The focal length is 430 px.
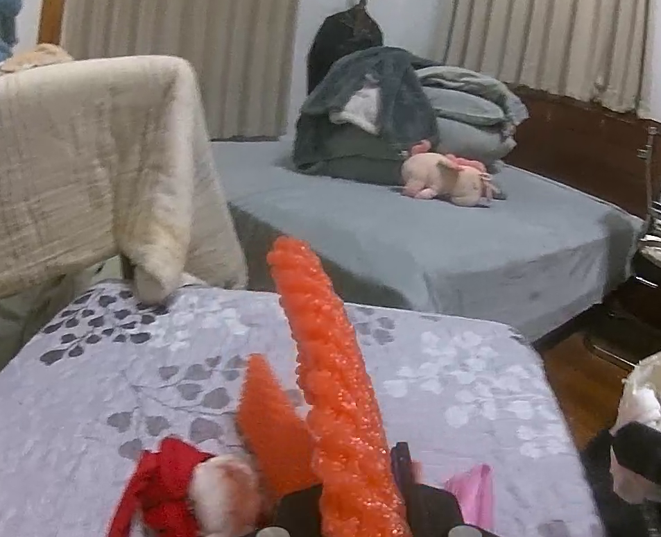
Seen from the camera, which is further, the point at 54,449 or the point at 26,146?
the point at 26,146

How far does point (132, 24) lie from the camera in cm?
190.6

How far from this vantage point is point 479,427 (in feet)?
1.093

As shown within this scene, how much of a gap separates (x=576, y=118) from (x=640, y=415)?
2.611 metres

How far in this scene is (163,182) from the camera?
0.480 meters

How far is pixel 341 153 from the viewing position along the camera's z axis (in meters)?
1.560

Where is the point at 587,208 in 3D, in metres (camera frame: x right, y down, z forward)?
(1.141, -0.318, 1.667)

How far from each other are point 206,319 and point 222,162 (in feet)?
4.152

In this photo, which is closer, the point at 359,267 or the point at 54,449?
the point at 54,449

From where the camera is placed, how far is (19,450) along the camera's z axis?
0.838ft

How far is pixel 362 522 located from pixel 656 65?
276.0 cm

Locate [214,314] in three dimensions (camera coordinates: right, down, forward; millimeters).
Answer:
(-133, 50, 474)

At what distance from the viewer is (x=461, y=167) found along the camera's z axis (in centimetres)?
127.9

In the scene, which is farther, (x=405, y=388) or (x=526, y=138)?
(x=526, y=138)

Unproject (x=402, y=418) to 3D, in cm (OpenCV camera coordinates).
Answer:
(6.1, 12.7, 34.3)

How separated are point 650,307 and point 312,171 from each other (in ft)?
5.755

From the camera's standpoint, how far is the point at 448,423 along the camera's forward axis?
1.110 feet

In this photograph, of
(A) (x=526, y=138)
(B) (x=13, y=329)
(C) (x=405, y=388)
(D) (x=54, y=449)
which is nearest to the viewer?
(D) (x=54, y=449)

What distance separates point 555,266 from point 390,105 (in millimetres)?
774

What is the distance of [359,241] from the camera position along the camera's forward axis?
861mm

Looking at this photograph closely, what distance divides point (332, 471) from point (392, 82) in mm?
1538

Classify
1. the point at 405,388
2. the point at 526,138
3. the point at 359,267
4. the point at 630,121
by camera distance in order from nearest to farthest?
the point at 405,388
the point at 359,267
the point at 630,121
the point at 526,138

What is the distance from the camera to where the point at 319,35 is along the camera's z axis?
268.8 cm
